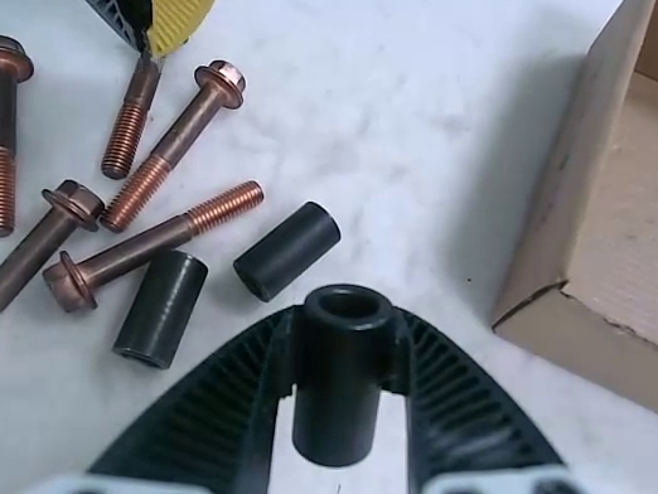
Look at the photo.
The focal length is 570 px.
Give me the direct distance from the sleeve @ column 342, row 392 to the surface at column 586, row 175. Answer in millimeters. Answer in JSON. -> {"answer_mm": 108}
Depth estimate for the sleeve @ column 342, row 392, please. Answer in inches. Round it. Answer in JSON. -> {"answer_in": 5}
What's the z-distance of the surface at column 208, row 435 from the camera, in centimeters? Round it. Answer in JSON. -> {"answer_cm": 9}
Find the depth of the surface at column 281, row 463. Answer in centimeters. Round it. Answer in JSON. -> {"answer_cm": 18}
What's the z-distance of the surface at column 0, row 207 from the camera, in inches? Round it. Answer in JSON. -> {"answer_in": 8}
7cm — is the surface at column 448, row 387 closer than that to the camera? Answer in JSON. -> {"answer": false}
